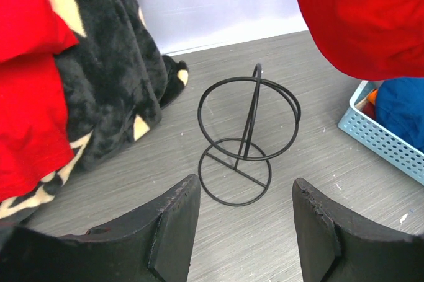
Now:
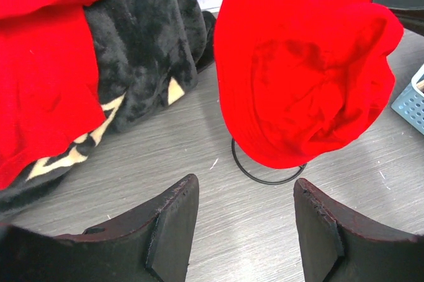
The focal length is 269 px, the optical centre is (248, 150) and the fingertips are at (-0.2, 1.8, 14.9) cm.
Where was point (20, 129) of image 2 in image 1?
out of view
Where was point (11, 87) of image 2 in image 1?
out of view
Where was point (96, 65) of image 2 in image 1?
[65, 105]
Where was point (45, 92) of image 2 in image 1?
[15, 133]
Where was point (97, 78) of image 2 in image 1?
[66, 117]
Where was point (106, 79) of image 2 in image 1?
[74, 118]
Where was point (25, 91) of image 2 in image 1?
out of view
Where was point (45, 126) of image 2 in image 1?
[13, 165]
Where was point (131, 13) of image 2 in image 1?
[98, 59]
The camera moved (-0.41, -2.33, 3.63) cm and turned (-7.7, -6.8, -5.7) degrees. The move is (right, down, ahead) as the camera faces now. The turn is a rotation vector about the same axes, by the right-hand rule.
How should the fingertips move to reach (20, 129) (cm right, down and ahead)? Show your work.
Match in image 1: out of view, so can't triangulate
Depth by eye: about 27.1 cm
Right of the camera: about -23.4 cm
Down from the camera: about -2.1 cm
Offset = (right, down, depth) - fingertips = (-23.4, -2.1, 27.1) - (-0.2, 1.8, 14.9) = (-23.2, -3.9, 12.2) cm
Between the fingers? no
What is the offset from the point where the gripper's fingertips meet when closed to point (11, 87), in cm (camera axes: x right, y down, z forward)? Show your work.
Match in image 1: out of view, so can't triangulate
Depth by eye: about 25.0 cm
Right of the camera: about -22.4 cm
Down from the camera: about -6.0 cm
Offset = (right, down, depth) - fingertips = (-22.4, -6.0, 25.0) - (-0.2, 1.8, 14.9) = (-22.2, -7.8, 10.1) cm
Between the fingers? no
